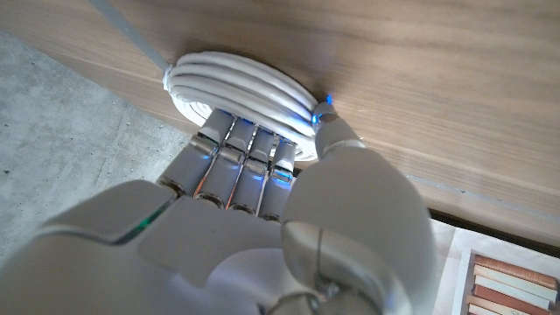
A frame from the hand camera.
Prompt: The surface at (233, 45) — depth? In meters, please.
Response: From where the picture was taken, the surface at (233, 45) is about 0.11m away.

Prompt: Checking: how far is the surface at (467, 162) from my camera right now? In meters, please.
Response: In this image, the depth of the surface at (467, 162) is roughly 0.16m.

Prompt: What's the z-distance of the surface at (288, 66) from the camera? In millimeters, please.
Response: The surface at (288, 66) appears at a camera distance of 109mm.

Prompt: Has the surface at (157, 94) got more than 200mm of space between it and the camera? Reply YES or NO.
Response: YES.

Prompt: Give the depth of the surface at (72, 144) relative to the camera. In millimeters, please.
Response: The surface at (72, 144) is at a depth of 322mm.

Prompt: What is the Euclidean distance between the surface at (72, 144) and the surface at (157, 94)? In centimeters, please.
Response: A straight line from the surface at (72, 144) to the surface at (157, 94) would be 19cm long.

